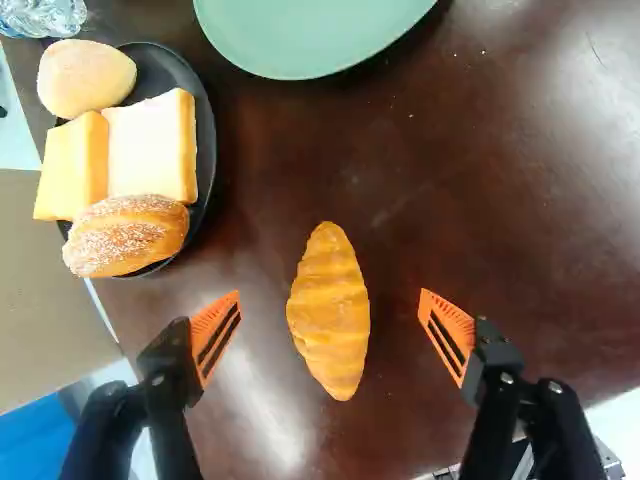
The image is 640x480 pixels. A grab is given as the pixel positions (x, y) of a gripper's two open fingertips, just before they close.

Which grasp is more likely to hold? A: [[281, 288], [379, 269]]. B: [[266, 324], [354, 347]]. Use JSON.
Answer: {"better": "A", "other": "finger_hits_object"}

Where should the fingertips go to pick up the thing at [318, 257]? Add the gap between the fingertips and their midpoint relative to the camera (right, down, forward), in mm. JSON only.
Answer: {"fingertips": [[290, 284], [383, 303]], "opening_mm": 81, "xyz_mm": [5, 38, 200]}

